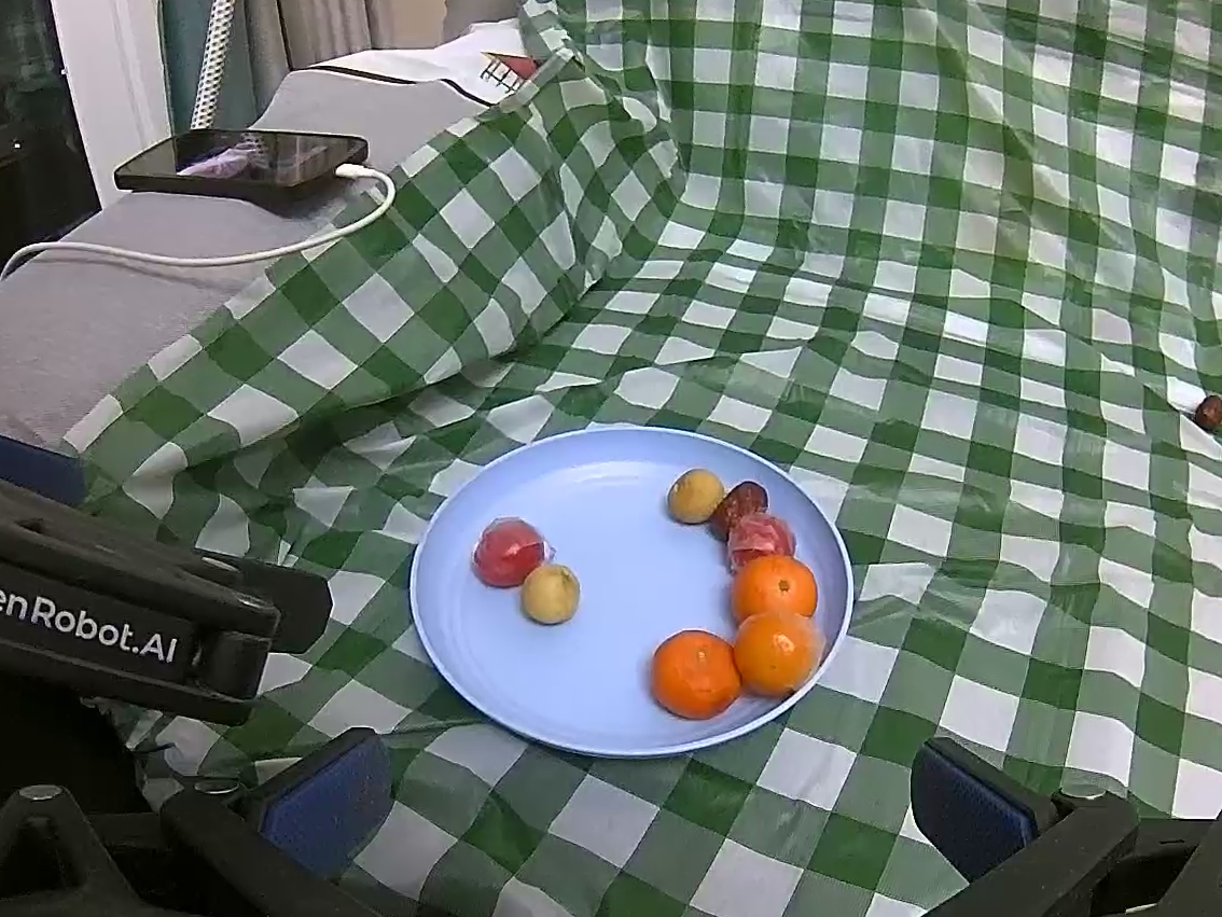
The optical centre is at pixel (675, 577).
- Relative to the camera, what is the 3D location of the phone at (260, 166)? Give three values in mm along the axes x right, y up, z backward.
= (-220, 214, -377)
